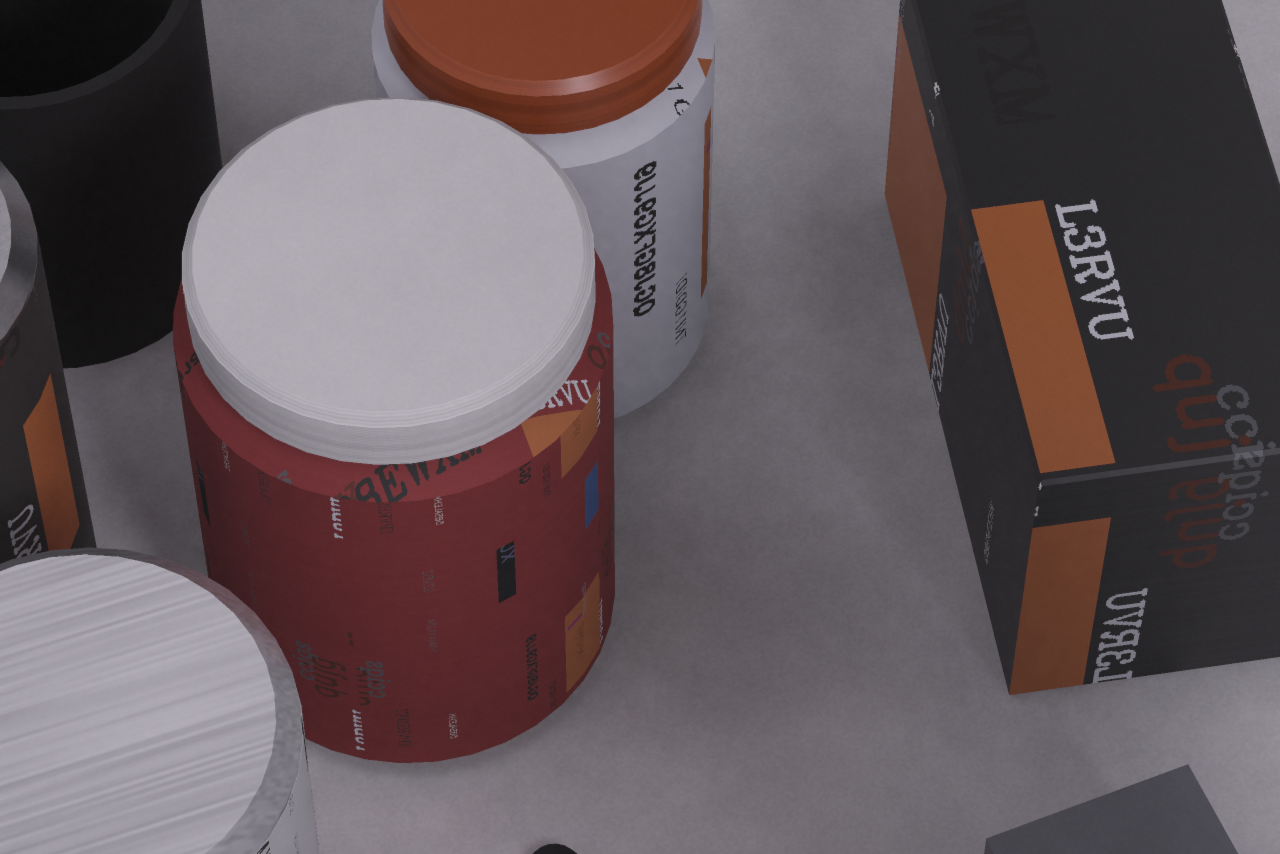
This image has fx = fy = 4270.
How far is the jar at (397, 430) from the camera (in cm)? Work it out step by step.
True size ≈ 7.6 cm
Edge pixels: (187, 436), (613, 424)
Size in the image = √((613 − 187)² + (436 − 424)²) = 426 px
Distance from the camera = focal length × true size ÷ size in the image = 4270 × 7.6 ÷ 426 = 76.2 cm
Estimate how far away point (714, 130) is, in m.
0.903
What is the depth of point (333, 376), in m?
0.726
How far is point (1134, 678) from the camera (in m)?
0.826
